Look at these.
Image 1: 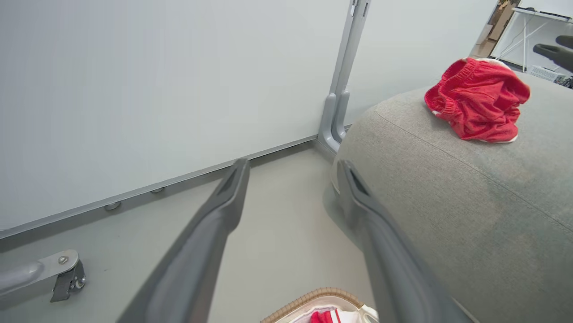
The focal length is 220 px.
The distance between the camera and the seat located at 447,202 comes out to 35 centimetres.
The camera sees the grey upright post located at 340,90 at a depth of 76 centimetres.
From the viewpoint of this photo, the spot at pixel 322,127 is 80 centimetres away.
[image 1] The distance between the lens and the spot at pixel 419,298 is 5 centimetres.
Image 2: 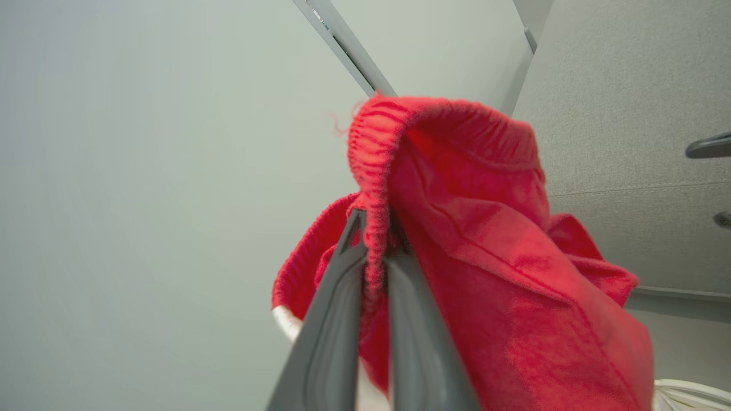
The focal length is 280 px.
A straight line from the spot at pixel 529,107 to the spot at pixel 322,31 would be 51 centimetres long.
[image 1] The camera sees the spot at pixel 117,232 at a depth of 52 centimetres.
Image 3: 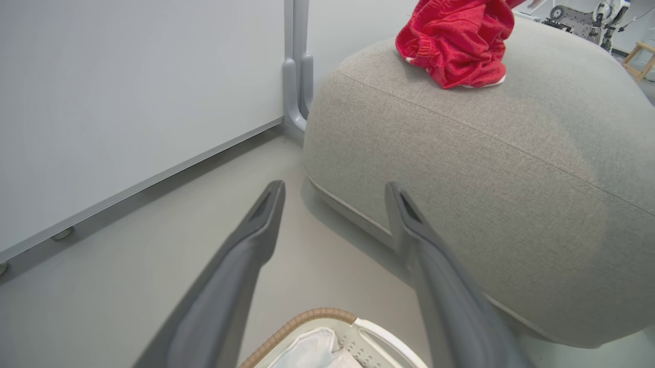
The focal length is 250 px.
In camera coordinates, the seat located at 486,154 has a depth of 30 centimetres.
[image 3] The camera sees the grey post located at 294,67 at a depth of 65 centimetres.
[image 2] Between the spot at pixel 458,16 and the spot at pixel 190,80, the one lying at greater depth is the spot at pixel 458,16.
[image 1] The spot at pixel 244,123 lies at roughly 61 centimetres from the camera.
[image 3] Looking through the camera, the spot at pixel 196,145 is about 56 centimetres away.
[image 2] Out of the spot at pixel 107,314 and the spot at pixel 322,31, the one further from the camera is the spot at pixel 322,31.
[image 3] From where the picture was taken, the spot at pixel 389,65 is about 38 centimetres away.
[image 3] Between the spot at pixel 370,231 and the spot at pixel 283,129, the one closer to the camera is the spot at pixel 370,231.
